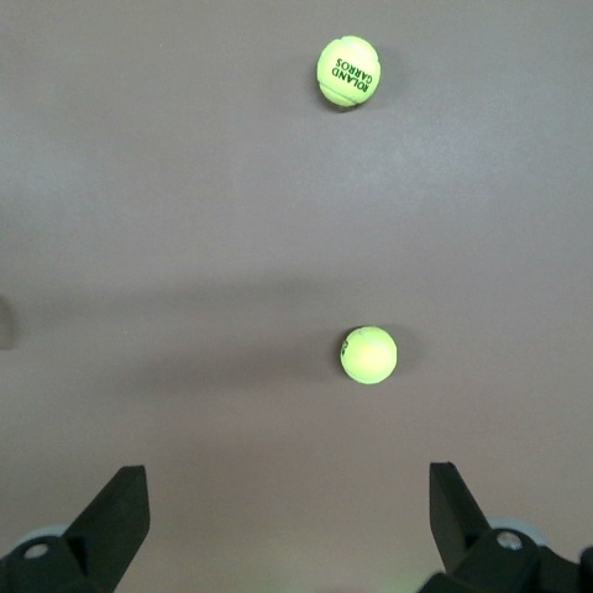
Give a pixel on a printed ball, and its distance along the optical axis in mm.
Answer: (349, 71), 498 mm
